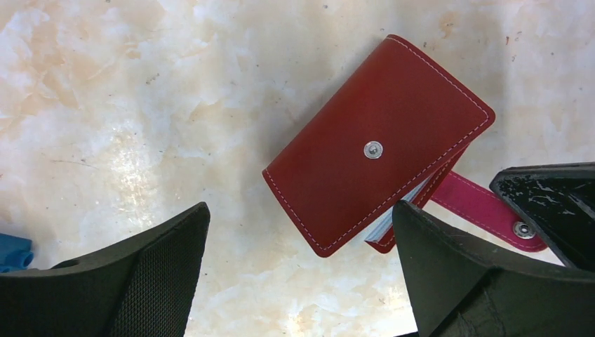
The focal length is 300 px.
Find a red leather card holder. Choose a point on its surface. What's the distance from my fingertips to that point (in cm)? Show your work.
Where the fingertips would meet: at (302, 208), depth ≈ 14.9 cm
Red leather card holder: at (401, 105), depth ≈ 14.6 cm
Forward = object depth − fingertip depth = 14.6 − 14.9 = -0.3 cm
Right of the fingertips ≈ 4.8 cm
Down from the fingertips ≈ -5.0 cm
Distance = √(forward² + right² + down²) = √((-0.3)² + 4.8² + (-5.0)²) = 6.9 cm
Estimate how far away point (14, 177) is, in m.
0.170
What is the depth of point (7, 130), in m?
0.165
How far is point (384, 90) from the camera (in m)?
0.151
